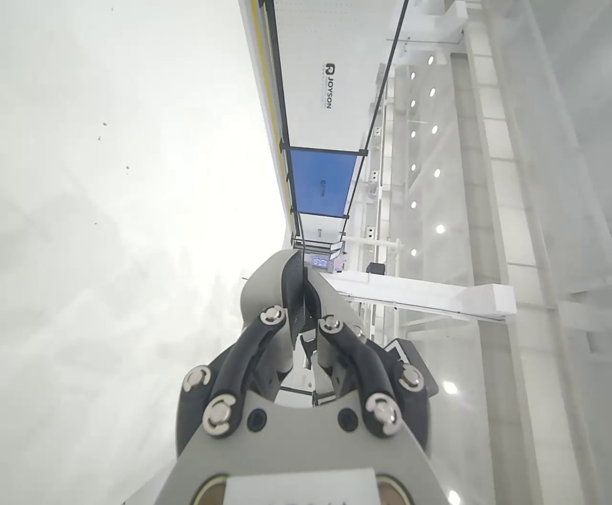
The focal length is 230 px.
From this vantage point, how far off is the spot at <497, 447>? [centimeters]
The spot at <497, 447> sits about 264.5 cm away.
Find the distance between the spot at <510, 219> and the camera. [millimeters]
Estimated at 3165 mm.
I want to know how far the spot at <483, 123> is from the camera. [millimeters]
I'd say 3600 mm.
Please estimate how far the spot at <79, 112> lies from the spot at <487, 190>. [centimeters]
~519.7 cm
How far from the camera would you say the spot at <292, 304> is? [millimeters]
The camera is 111 mm from the spot at <292, 304>.
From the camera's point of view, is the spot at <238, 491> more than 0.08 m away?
No
